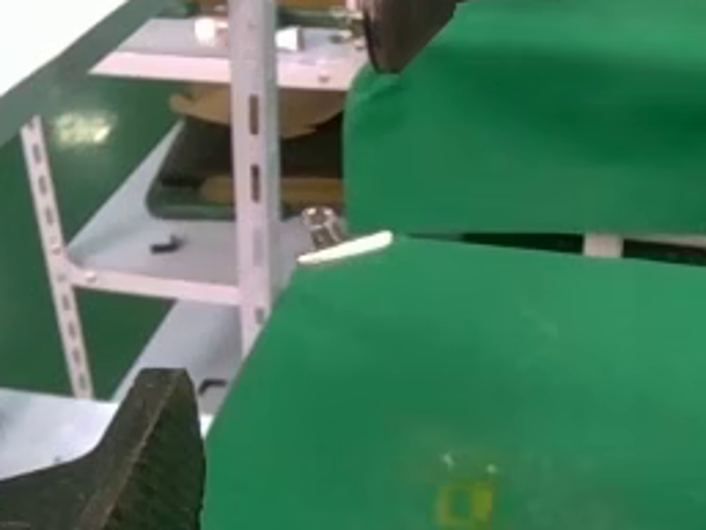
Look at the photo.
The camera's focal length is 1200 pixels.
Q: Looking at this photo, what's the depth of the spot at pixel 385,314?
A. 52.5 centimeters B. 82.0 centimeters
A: B
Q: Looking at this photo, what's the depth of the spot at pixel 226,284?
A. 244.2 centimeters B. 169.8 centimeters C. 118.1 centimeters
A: B
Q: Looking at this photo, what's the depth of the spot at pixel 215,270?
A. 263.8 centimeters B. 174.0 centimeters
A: B
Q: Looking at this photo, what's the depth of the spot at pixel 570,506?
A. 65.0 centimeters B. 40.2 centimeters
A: A
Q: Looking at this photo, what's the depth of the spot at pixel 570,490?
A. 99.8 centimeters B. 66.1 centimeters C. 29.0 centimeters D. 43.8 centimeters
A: B
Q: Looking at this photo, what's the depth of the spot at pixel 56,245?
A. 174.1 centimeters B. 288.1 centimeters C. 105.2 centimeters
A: A
